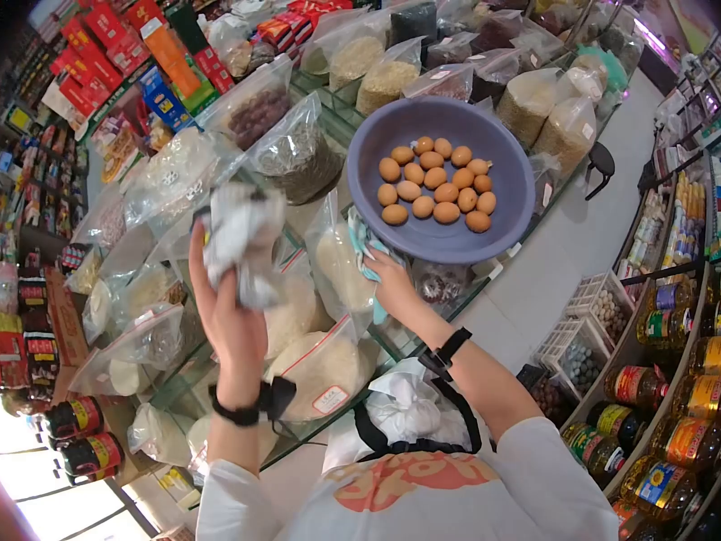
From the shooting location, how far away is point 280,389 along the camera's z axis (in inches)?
12.54

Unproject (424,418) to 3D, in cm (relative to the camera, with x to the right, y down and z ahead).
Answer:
(9.7, 22.8, 37.5)

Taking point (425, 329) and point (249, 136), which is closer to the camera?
point (425, 329)

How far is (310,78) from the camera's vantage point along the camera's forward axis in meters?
0.770

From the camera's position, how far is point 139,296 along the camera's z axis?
1.947 feet

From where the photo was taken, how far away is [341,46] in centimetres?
67.5

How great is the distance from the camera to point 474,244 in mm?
525

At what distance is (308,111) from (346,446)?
727 mm

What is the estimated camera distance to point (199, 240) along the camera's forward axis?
251 mm

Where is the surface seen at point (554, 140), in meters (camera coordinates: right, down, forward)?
(0.524, -0.352, 0.556)

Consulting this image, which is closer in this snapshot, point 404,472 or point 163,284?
point 404,472

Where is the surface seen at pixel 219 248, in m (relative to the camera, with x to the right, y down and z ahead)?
(-0.136, -0.021, 0.242)

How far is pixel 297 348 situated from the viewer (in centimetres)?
49.6

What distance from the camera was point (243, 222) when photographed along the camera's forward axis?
254 mm

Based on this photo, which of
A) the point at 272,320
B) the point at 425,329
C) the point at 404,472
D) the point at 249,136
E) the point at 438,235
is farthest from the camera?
the point at 249,136

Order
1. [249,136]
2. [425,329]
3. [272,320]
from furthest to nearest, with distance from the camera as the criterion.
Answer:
[249,136]
[272,320]
[425,329]

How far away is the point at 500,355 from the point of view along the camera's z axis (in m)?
1.330

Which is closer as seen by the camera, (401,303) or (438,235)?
(401,303)

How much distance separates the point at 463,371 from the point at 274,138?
0.645m

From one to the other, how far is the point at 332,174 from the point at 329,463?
68.7 centimetres

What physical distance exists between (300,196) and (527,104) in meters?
0.671

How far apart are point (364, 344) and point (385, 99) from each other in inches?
23.90

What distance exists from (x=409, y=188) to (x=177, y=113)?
5.082ft
